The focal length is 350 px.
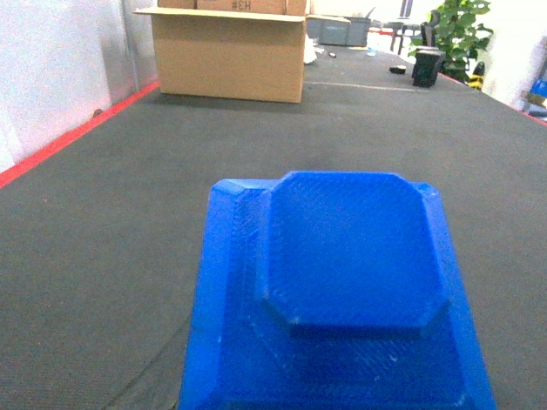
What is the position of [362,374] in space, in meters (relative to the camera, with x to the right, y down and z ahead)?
(0.017, 0.032, 0.065)

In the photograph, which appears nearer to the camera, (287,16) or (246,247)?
(246,247)

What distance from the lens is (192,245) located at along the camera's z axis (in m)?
0.47

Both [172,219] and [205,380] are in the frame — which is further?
[172,219]

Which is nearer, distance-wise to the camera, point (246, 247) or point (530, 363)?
point (246, 247)

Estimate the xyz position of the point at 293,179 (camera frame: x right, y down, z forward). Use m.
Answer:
(0.004, -0.005, 0.072)

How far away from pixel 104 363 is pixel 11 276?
0.609 ft

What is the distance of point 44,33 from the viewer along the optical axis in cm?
75.4

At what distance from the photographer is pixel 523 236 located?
1.717 feet

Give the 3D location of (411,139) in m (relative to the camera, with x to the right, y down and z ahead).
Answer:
(0.356, -0.169, 0.901)

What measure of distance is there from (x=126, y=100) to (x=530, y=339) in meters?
1.15

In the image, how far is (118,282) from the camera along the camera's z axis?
407 mm

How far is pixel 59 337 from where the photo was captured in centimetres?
34.0

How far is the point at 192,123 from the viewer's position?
929 mm

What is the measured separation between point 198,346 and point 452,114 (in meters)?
1.27

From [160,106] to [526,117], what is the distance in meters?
1.19

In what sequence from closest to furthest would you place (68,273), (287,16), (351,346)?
(351,346) < (68,273) < (287,16)

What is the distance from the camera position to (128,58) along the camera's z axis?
115.2cm

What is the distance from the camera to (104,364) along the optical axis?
0.32m

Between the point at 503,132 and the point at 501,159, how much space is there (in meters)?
0.24

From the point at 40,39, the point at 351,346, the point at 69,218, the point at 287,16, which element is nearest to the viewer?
the point at 351,346

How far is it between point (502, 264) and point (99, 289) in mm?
506

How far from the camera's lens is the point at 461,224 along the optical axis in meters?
0.55
